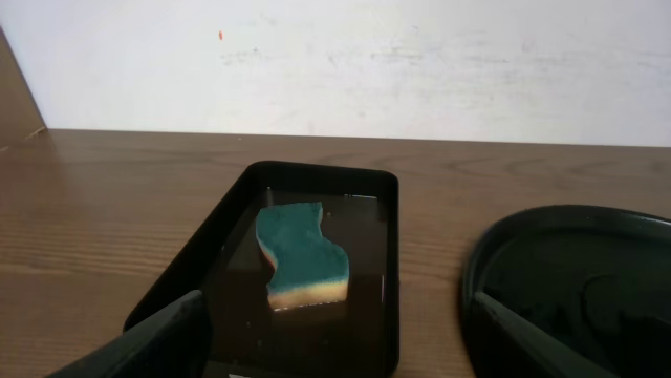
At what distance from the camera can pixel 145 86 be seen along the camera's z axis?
568mm

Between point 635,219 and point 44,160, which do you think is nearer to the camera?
point 635,219

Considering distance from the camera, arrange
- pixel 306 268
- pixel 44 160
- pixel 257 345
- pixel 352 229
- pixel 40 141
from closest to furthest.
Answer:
pixel 257 345, pixel 306 268, pixel 352 229, pixel 44 160, pixel 40 141

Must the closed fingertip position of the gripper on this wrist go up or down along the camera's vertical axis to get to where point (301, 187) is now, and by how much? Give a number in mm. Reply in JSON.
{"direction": "up", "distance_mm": 37}

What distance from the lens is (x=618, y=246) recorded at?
1.203 feet

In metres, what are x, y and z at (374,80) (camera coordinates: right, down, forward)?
(0.059, -0.178, 0.554)

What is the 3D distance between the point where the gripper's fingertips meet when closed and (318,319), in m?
0.199

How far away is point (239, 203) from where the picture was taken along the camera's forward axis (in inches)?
15.36

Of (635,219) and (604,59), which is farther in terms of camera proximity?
(604,59)

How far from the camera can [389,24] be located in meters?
0.512

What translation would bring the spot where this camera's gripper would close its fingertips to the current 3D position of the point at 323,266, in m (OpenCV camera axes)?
(-0.012, 0.032, 0.198)

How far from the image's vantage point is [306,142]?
1.926 feet

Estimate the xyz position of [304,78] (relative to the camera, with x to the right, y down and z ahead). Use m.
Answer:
(-0.055, -0.182, 0.555)

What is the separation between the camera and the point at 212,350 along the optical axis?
25.4cm

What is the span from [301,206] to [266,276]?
8.2 cm

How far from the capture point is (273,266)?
1.022 feet

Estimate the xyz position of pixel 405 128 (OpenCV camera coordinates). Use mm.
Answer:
(117, -107, 596)

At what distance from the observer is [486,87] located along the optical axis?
1.830ft

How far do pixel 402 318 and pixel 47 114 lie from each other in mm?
694

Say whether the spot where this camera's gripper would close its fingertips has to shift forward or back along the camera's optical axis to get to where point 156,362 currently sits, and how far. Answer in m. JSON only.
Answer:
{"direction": "back", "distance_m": 0.025}

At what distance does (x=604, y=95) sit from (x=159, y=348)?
0.715 metres

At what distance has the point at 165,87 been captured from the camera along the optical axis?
0.568 metres

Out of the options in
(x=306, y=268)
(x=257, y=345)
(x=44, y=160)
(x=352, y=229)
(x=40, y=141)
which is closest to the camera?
(x=257, y=345)

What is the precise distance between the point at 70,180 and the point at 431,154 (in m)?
0.530

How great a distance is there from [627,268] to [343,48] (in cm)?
45.3

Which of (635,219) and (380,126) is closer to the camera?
(635,219)

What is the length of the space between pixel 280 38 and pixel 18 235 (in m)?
0.413
